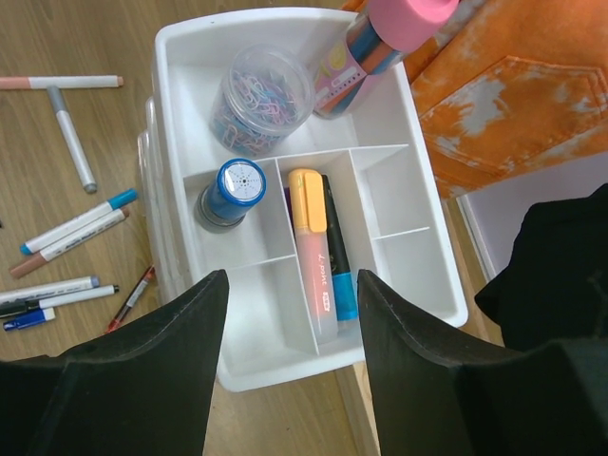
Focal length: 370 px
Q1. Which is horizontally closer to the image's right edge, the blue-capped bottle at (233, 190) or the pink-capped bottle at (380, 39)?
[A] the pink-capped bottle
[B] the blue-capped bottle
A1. A

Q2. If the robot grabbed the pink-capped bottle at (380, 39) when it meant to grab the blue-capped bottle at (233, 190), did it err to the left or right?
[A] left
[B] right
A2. B

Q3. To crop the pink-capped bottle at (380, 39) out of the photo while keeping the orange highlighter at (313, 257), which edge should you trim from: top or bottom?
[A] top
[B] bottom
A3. A

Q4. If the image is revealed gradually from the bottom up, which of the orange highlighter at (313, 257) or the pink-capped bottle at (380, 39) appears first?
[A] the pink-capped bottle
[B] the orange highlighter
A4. B

